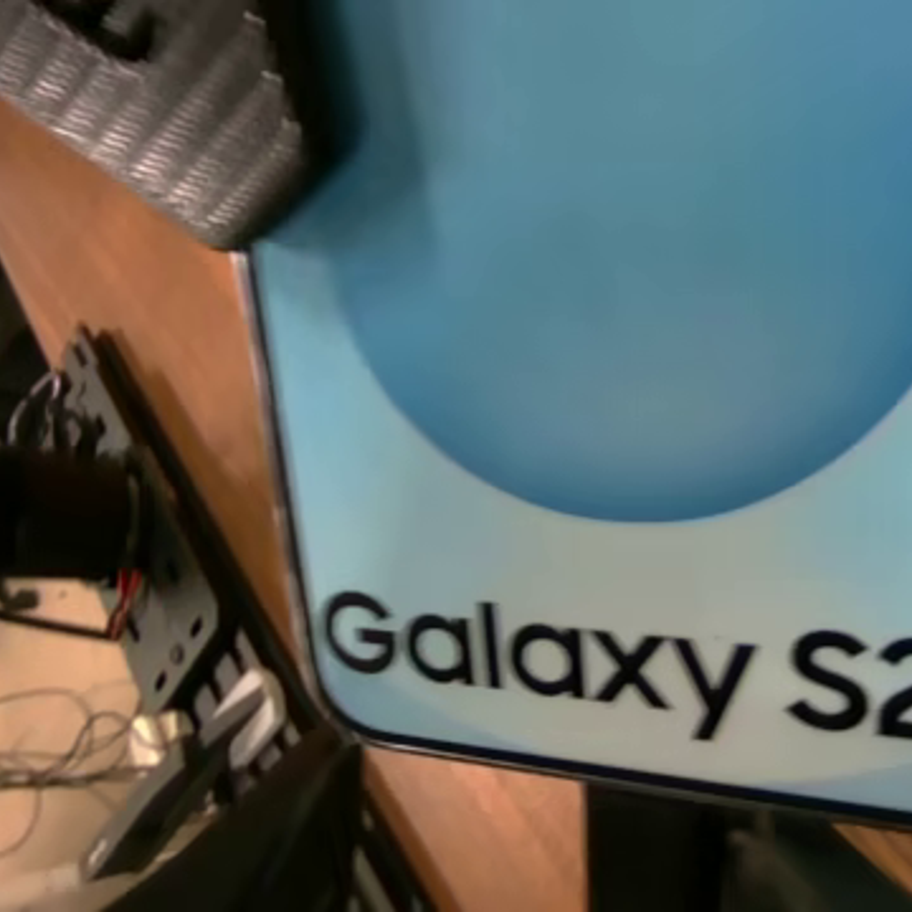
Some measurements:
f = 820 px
Prompt: Relative to the gripper, where exactly is the phone at pixel [710, 290]: left/right, above/below, ahead/behind (cm)? Answer in a sentence.
Response: To bring the fingertips to the phone at pixel [710, 290], the gripper must move 1 cm right, 6 cm up and 1 cm back.

